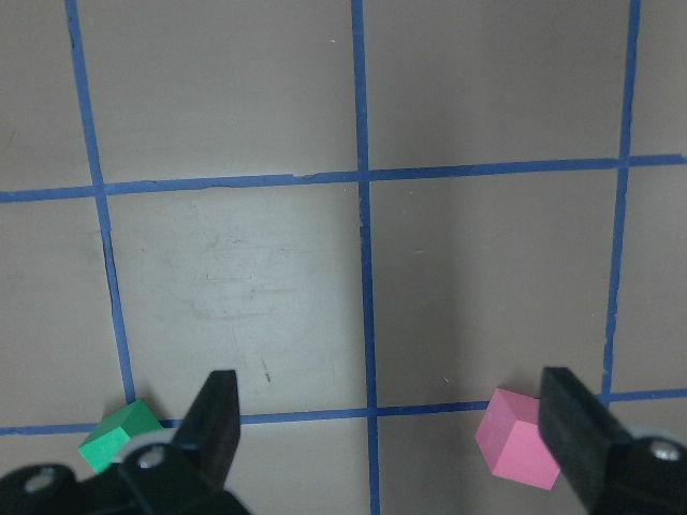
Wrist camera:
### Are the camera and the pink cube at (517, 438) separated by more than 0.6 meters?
No

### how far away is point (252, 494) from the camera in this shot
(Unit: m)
0.528 meters

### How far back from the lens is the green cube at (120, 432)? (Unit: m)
0.455 meters

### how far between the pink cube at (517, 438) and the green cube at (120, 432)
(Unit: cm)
36.0 centimeters

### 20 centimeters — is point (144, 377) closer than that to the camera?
No

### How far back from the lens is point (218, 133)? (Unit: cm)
44.6 centimeters

